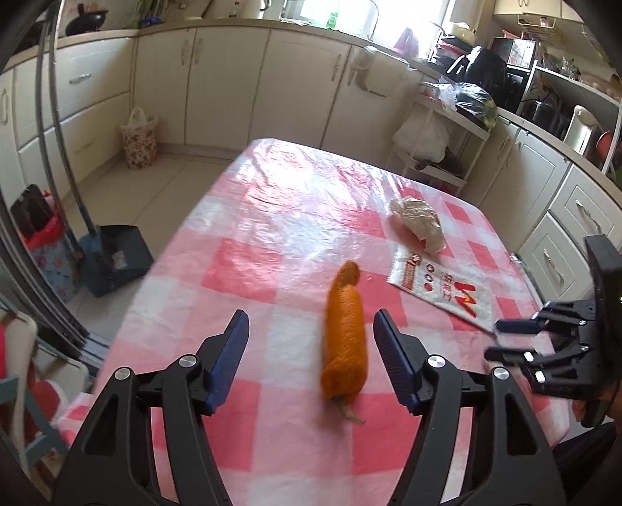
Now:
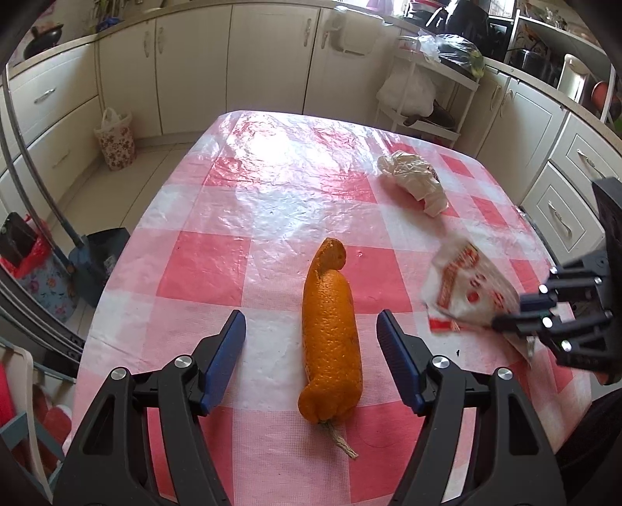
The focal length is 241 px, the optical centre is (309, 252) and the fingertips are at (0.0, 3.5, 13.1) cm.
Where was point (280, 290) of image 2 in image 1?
[305, 296]
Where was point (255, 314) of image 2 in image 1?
[284, 311]
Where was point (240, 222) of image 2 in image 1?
[275, 239]
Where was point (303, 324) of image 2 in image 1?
[325, 323]
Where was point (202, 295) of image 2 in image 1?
[242, 291]
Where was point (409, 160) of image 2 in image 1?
[417, 205]
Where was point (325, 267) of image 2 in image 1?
[345, 281]
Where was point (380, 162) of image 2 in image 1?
[392, 204]
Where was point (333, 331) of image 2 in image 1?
[350, 326]
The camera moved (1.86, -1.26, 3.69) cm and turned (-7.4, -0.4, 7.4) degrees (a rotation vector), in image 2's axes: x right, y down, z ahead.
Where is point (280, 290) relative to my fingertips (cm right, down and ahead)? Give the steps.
Same point in image 1: (305, 296)
Lens distortion: small
With the camera's turn undone = (305, 296) rotated by (7.4, 0.4, -7.4) degrees = (310, 265)
Parallax in x = 310 - 280 = 30 px
Pixels from centre = 310 - 309 = 1 px
Depth = (focal length * move right - pixels from centre * move ahead) / parallax = (241 * 1.86 - 1 * 3.69) / 30 = (448.26 - 3.69) / 30 = 444.57 / 30 = 14.8 cm
Right of the camera = (x - centre x) * depth / focal length = (280 - 309) * 14.8 / 241 = -1.8 cm
Down from the camera = (y - centre y) * depth / focal length = (290 - 252) * 14.8 / 241 = 2.3 cm
Offset = (right, down, depth) - fingertips = (-1.8, 2.3, 14.8) - (0.0, 3.5, 13.1) = (-1.8, -1.2, 1.7) cm
Between the fingers? no
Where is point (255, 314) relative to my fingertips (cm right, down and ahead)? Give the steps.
Same point in image 1: (284, 311)
Lens distortion: small
With the camera's turn undone = (284, 311) rotated by (7.4, 0.4, -7.4) degrees = (292, 281)
Parallax in x = 292 - 255 = 37 px
Pixels from centre = 292 - 309 = -17 px
Depth = (focal length * move right - pixels from centre * move ahead) / parallax = (241 * 1.86 - (-17) * 3.69) / 37 = (448.26 - (-62.73)) / 37 = 510.99 / 37 = 13.8 cm
Right of the camera: about -3.2 cm
Down from the camera: about 3.7 cm
Offset = (right, down, depth) - fingertips = (-3.2, 3.7, 13.8) - (0.0, 3.5, 13.1) = (-3.2, 0.2, 0.7) cm
Between the fingers? maybe
